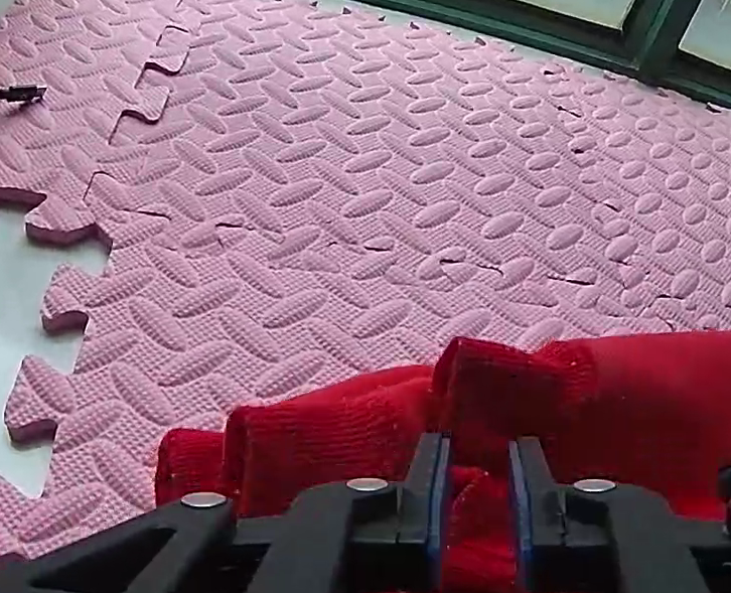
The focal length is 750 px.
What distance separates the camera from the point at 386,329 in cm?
33.3

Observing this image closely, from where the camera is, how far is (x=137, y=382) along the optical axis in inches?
11.14

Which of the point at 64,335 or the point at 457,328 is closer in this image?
the point at 64,335

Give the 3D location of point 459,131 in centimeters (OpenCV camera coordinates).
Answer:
(5.9, -10.5, 46.6)

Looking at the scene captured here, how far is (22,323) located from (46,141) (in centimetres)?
11.8

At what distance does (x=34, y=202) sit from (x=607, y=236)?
0.321 meters

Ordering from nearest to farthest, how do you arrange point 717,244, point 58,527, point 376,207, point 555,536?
point 555,536 < point 58,527 < point 376,207 < point 717,244

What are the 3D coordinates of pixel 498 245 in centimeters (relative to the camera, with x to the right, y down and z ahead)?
(7.1, -2.7, 39.5)

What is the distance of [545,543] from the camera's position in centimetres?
9.5

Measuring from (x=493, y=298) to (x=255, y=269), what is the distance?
11.7cm

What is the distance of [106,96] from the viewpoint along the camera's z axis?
1.339 ft

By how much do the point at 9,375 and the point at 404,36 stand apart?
0.391 meters

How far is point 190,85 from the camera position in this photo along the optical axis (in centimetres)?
43.8

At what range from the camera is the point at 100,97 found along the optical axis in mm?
406

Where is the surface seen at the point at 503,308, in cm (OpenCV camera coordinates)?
(6.7, 0.6, 36.1)

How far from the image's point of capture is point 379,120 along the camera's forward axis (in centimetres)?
45.3

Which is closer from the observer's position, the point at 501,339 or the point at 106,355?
the point at 106,355

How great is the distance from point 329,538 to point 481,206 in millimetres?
345

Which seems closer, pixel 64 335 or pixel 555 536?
pixel 555 536

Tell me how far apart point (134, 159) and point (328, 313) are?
14.0cm

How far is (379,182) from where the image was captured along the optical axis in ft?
1.342

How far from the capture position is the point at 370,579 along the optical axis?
97 millimetres

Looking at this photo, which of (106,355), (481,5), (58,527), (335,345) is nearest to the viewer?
(58,527)
